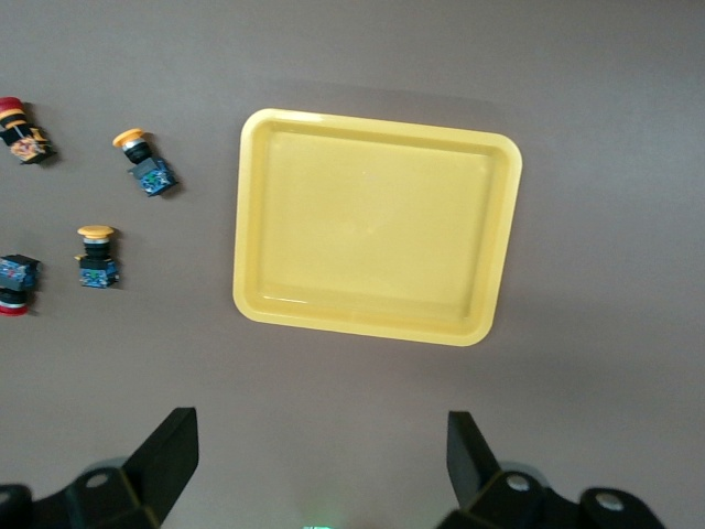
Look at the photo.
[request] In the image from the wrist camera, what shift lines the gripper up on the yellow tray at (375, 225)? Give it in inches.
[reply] Right 1.6 in, then up 2.6 in.
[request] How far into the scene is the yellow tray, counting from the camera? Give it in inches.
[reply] Approximately 21.8 in.
